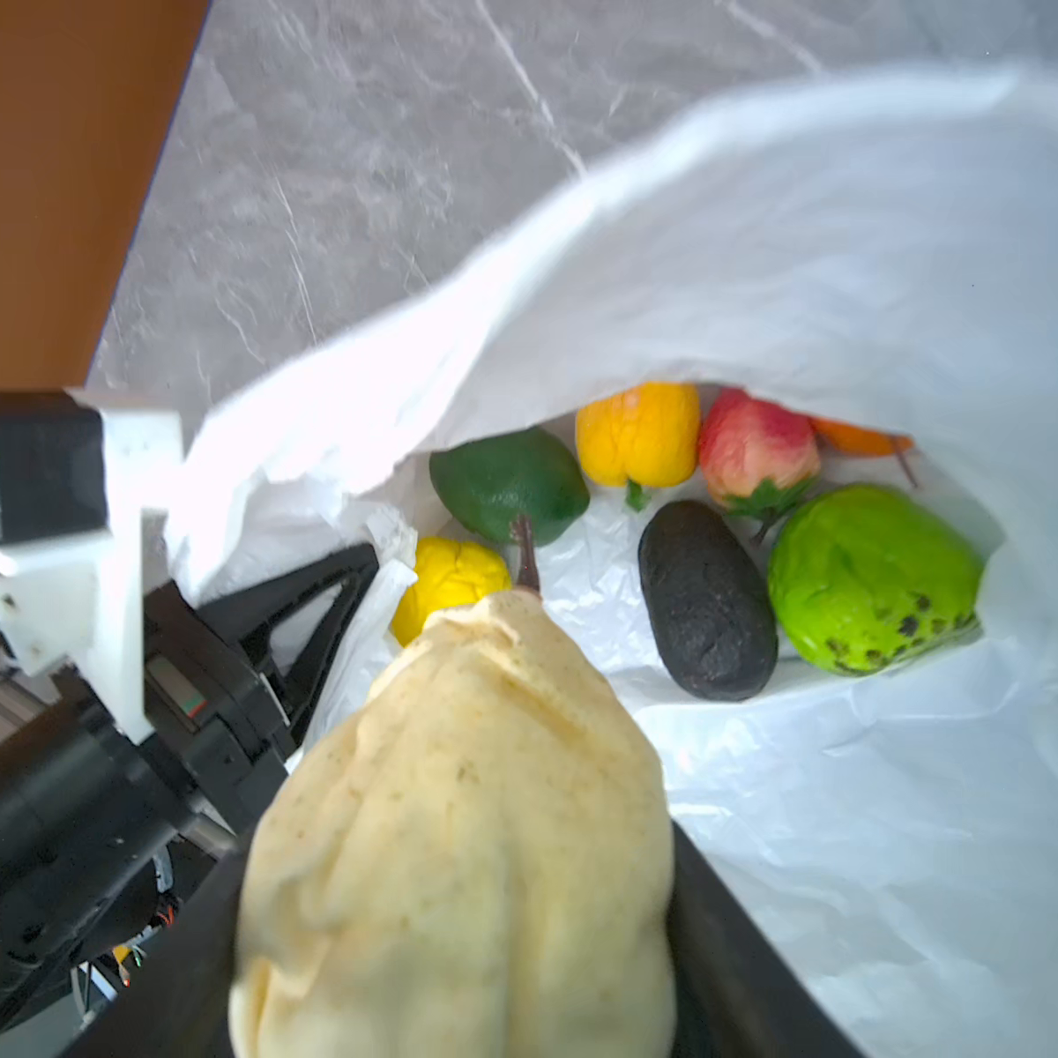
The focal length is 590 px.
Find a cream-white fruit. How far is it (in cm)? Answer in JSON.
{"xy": [459, 806], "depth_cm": 8.3}
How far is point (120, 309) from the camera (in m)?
0.550
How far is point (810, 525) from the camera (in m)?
0.239
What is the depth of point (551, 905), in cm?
8.0
